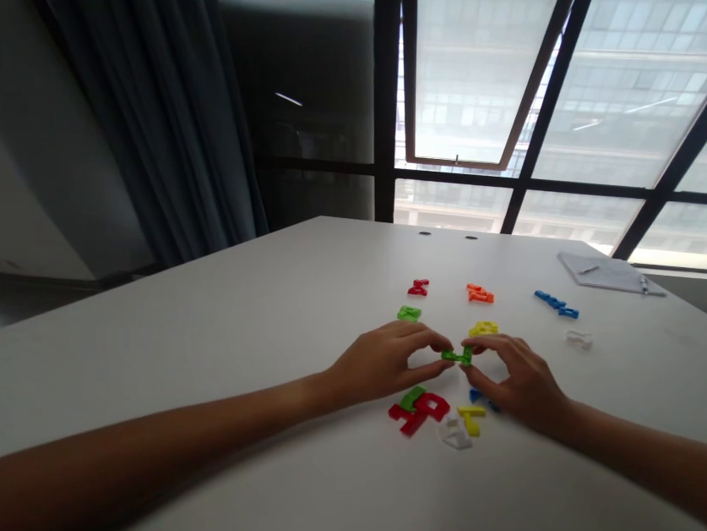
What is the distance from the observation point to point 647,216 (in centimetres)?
127.0

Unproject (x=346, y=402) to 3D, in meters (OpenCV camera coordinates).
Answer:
(-0.007, 0.177, 0.258)

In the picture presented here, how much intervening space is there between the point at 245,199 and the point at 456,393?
195.3 cm

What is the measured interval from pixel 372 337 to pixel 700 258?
108.05 inches

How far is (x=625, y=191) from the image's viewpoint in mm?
1268

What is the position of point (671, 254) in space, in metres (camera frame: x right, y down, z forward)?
(2.262, -0.126, 1.376)

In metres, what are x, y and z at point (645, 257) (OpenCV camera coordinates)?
(2.019, -0.094, 1.387)

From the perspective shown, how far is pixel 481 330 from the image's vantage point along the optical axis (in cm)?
39.6

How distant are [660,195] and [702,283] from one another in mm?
731

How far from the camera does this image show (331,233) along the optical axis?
1.007m

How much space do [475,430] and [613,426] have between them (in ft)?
0.440

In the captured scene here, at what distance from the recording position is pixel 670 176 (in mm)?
1113

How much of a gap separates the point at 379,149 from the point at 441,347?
168.7 centimetres

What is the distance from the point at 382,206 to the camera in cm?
178.6

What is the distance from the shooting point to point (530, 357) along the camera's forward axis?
23.3cm

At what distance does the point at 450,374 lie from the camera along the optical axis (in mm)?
332

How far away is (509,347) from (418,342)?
3.83 inches

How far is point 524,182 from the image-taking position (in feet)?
4.447
